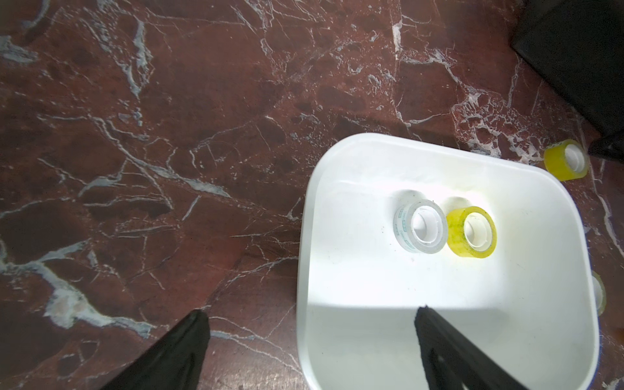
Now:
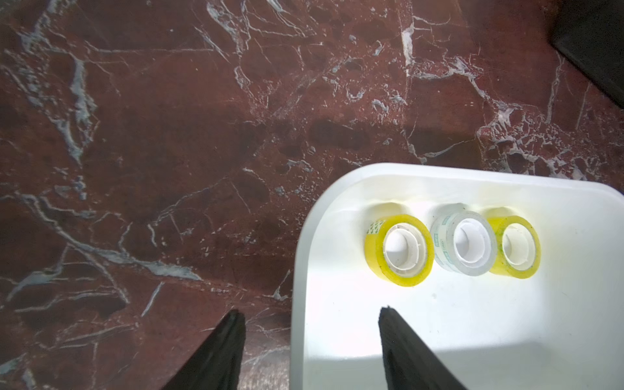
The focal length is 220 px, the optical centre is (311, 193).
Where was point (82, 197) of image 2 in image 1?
[139, 124]
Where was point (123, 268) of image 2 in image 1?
[169, 181]
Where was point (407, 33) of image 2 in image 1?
[396, 27]
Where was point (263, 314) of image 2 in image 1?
[279, 229]
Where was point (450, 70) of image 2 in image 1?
[431, 59]
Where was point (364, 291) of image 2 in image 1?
[359, 219]
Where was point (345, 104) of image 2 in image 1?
[347, 75]
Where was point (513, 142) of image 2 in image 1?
[480, 119]
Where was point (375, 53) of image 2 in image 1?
[371, 39]
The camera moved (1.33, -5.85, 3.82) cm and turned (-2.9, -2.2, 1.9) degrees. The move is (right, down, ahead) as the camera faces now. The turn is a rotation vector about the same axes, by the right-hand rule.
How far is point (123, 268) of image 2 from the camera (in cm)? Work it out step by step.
In image 1: (169, 181)
Lens distortion: small
With the camera's turn undone = (169, 181) rotated by (2.9, 2.2, -1.9) degrees = (180, 175)
Shift in y = 175 − 268 = -93 px
Pixels from centre = 175 − 193 = -18 px
Depth = (focal length × move down − pixels from centre × move ahead) / shift = (220 × (-5.85) − (-18) × 3.82) / (-93) = (-1287 − (-68.76)) / (-93) = -1218.24 / (-93) = 13.1 cm
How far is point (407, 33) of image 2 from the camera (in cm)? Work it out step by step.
In image 1: (396, 27)
Lens distortion: small, but non-square pixels can throw off triangulation
Depth ≈ 20.9 cm
